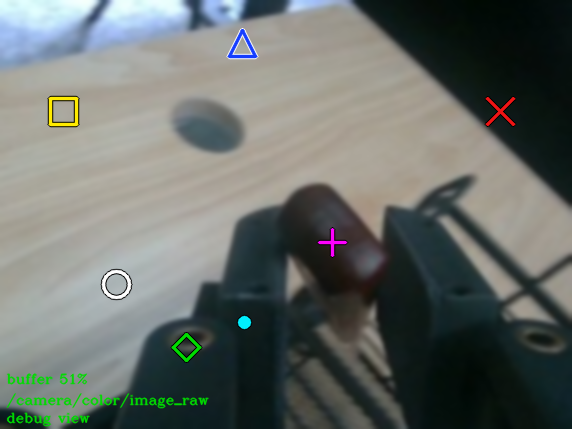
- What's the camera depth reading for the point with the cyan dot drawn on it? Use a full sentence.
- In this image, the depth of the point with the cyan dot drawn on it is roughly 0.075m.
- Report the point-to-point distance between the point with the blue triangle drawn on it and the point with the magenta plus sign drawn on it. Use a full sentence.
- The Euclidean distance from the point with the blue triangle drawn on it to the point with the magenta plus sign drawn on it measures 0.374m.
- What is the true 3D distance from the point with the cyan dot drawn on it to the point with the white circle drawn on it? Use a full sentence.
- The distance of the point with the cyan dot drawn on it from the point with the white circle drawn on it is about 0.210m.
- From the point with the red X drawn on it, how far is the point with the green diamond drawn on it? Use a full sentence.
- The Euclidean distance from the point with the red X drawn on it to the point with the green diamond drawn on it measures 1.360m.
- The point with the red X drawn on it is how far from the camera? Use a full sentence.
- In this image, the depth of the point with the red X drawn on it is roughly 1.298m.
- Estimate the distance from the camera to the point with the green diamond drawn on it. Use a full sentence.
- The point with the green diamond drawn on it appears at a camera distance of 0.068m.
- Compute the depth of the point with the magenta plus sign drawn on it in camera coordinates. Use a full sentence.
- The depth of the point with the magenta plus sign drawn on it is 0.090m.
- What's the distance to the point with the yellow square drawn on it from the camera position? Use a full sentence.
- In camera coordinates, the point with the yellow square drawn on it has a depth of 0.324m.
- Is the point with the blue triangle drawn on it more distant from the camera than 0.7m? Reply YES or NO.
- NO
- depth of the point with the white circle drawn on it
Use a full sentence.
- The camera sees the point with the white circle drawn on it at a depth of 0.269m.
